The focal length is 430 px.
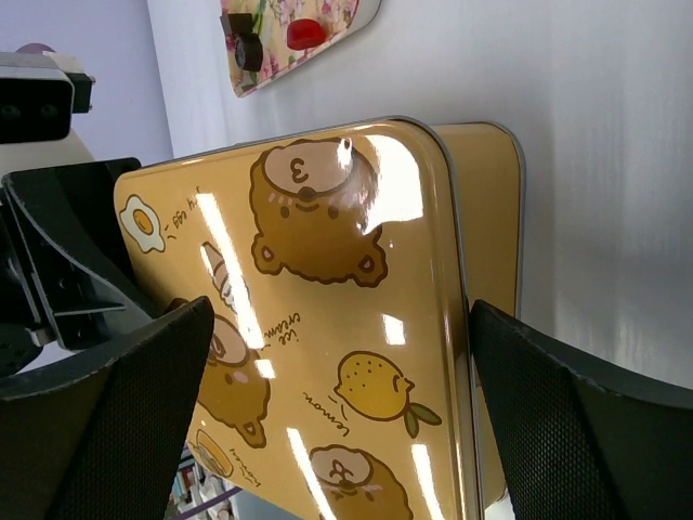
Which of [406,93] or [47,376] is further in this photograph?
[406,93]

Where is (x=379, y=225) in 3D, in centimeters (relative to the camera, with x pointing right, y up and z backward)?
(0.9, 1.0, -12.4)

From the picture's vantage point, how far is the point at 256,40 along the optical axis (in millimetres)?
330

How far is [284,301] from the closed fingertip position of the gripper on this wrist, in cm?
2.4

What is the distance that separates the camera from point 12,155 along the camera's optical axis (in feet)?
0.782

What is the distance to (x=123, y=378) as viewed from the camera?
9.1 centimetres

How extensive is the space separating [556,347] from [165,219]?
0.167 metres

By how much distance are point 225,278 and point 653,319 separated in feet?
0.500

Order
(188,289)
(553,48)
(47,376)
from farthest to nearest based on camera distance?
(188,289) → (553,48) → (47,376)

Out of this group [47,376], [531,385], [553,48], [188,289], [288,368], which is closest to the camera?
[47,376]

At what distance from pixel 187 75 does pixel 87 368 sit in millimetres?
572

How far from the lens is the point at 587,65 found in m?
0.129

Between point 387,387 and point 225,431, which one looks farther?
point 225,431

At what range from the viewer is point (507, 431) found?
0.116 meters

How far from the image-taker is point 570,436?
0.275 feet

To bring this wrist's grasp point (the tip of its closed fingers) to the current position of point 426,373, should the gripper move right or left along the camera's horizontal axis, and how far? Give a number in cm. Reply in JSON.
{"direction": "right", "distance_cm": 2.7}

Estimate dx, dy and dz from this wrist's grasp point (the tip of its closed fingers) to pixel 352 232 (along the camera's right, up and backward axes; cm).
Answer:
(0.4, 2.6, 1.9)

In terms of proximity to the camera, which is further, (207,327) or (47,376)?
(207,327)

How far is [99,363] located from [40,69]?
0.701 ft

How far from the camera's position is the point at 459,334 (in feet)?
0.421

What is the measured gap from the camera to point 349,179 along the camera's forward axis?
125mm

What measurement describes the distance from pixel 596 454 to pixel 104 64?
2.870 feet

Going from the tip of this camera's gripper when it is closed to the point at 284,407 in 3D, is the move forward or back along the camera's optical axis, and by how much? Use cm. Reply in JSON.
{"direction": "forward", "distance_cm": 3.3}

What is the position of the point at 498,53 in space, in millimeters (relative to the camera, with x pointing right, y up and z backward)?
(55, 76, -155)

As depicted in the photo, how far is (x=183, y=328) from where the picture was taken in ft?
0.405

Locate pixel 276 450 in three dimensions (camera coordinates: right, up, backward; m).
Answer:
(-0.033, -0.089, -0.197)

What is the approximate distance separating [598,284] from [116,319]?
8.68 inches
